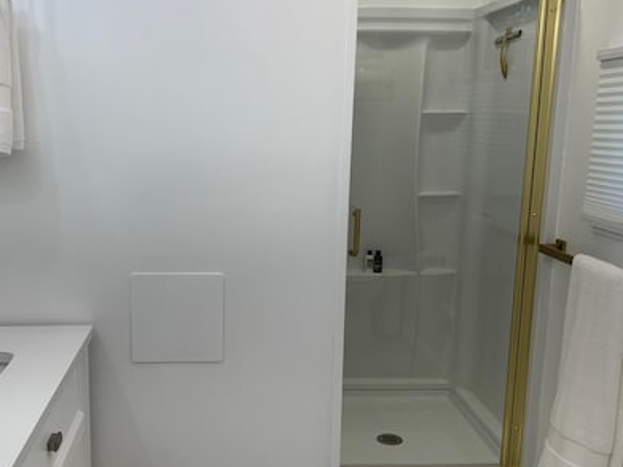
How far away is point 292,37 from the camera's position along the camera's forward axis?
5.52 ft

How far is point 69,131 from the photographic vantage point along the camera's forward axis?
1636 mm

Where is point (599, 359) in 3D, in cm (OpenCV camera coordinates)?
(89, 39, 216)

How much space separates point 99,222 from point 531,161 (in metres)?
1.77

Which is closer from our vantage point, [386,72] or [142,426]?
[142,426]

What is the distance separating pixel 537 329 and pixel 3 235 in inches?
80.9

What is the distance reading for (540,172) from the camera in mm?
2699

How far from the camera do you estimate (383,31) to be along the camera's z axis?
3145 mm

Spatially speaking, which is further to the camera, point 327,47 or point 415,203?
point 415,203

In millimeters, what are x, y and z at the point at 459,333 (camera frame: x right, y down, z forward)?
(726, 498, 3368)

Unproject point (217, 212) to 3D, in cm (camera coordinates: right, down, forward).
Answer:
(-24, -5, 172)

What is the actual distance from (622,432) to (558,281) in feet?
2.16

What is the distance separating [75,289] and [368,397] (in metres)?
2.07

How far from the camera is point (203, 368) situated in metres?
1.78

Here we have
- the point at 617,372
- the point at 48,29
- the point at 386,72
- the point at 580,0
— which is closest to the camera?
the point at 48,29

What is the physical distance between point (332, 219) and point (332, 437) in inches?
23.9

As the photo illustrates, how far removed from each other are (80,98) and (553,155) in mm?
1807

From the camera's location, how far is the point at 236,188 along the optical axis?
1.72 meters

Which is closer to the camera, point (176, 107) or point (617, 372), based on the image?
point (176, 107)

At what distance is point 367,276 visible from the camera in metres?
3.42

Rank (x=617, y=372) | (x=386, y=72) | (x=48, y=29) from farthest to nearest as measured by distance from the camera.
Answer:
1. (x=386, y=72)
2. (x=617, y=372)
3. (x=48, y=29)

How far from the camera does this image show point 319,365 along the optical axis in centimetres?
182

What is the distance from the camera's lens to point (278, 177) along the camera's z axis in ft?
5.66
